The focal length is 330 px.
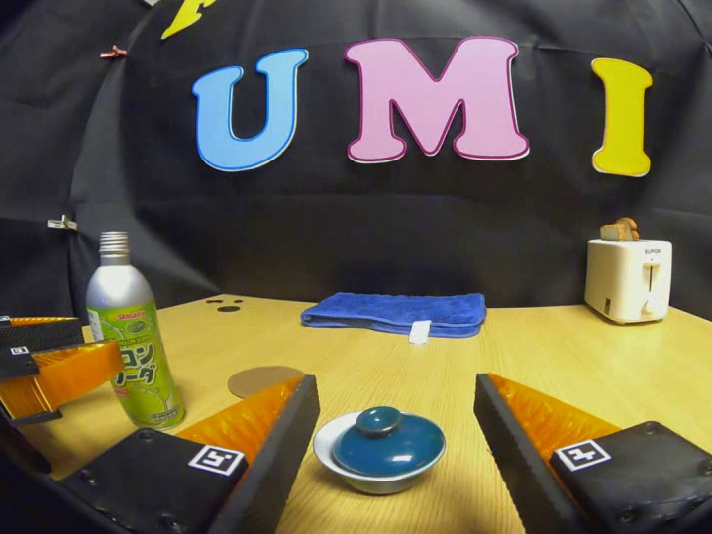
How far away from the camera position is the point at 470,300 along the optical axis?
2.189ft

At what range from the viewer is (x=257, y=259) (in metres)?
0.815

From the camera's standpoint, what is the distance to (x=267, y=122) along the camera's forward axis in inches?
25.56

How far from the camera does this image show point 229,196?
75.8 centimetres

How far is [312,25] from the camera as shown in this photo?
557mm

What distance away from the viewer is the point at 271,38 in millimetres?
578

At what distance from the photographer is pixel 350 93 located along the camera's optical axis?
1.985 ft

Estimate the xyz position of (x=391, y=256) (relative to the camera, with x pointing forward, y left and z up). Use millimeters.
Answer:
(725, -82, 28)

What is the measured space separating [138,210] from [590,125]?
48.61 inches

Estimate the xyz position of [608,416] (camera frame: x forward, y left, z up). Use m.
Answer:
(0.203, -0.236, -0.174)

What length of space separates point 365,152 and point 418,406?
56.5cm

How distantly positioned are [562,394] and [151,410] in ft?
1.332

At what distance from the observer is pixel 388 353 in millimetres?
481

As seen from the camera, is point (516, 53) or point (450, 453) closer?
point (450, 453)

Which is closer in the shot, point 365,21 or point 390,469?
point 390,469

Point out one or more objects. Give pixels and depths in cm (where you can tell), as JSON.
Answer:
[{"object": "round brown coaster", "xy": [262, 378], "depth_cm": 37.1}, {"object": "folded blue towel", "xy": [396, 313], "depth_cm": 63.7}, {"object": "dark teal lid", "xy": [381, 446], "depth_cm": 14.7}, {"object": "bottle", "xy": [132, 335], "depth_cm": 19.3}, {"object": "white toaster", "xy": [629, 277], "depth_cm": 41.0}, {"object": "table", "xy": [649, 384]}]

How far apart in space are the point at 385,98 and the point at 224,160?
0.421 meters

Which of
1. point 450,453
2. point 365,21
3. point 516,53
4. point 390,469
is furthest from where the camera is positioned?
point 365,21
